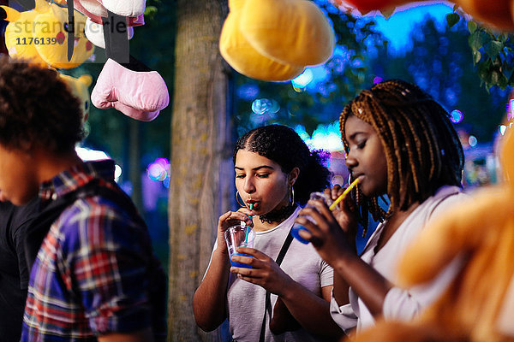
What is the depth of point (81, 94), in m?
2.760
